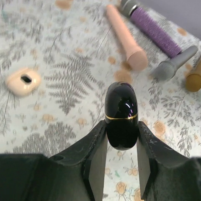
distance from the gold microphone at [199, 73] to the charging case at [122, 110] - 43 cm
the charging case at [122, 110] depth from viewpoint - 11 cm
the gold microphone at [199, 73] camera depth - 45 cm
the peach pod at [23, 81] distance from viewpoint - 33 cm
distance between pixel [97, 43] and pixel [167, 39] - 21 cm
